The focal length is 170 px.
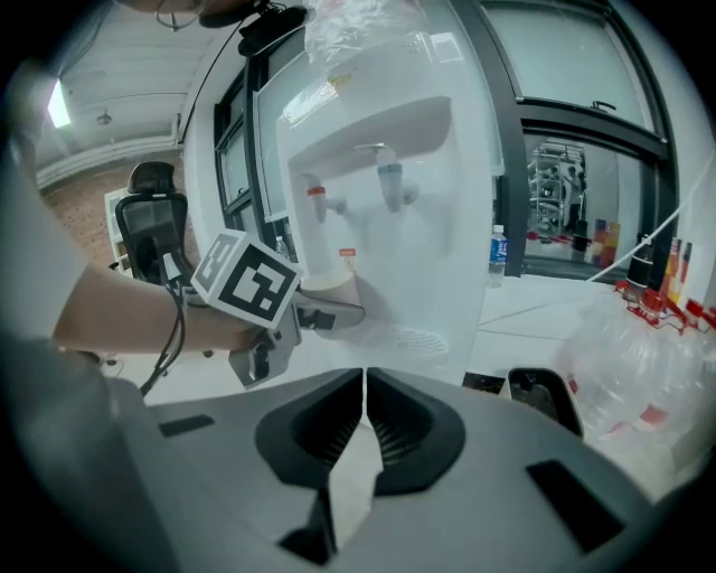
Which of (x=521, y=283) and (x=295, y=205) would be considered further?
(x=521, y=283)

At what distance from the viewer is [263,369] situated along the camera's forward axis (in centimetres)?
17.2

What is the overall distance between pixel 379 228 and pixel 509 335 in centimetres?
41.2

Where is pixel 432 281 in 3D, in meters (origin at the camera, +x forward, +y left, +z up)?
(0.205, -0.087, 0.005)

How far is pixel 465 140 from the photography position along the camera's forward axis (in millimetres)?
110

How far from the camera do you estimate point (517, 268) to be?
20.51 inches

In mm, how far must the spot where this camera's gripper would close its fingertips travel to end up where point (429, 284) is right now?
148

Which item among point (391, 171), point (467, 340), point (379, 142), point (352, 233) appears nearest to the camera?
point (391, 171)

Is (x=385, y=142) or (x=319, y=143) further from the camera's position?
(x=319, y=143)

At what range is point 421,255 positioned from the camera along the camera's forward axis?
7.97 inches

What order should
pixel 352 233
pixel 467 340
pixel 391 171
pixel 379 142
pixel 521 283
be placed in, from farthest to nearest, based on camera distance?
pixel 521 283
pixel 352 233
pixel 467 340
pixel 379 142
pixel 391 171

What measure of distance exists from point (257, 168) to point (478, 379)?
1.836 meters

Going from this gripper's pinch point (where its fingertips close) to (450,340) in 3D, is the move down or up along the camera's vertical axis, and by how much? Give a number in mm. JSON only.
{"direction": "down", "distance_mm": 24}

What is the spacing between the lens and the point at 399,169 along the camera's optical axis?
139 millimetres

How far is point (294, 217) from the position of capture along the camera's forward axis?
0.858 feet

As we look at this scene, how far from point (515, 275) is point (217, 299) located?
32.52 inches

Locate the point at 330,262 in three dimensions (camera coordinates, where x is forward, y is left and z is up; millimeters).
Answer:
(294, 58, 40)

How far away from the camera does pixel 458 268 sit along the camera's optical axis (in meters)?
0.175

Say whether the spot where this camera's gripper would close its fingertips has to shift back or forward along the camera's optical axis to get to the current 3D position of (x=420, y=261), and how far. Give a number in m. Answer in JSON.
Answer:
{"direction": "forward", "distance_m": 0.100}

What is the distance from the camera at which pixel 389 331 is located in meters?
0.267

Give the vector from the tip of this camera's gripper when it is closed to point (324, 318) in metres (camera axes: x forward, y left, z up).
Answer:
(0.104, 0.042, 0.010)

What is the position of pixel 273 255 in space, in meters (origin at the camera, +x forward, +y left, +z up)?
(0.142, 0.082, 0.027)

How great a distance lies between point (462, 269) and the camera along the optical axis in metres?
0.171

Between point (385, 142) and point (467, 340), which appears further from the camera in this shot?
point (467, 340)

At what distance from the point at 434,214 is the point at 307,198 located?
19.8 cm

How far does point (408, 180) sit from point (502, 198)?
644mm

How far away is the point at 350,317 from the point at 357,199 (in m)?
0.166
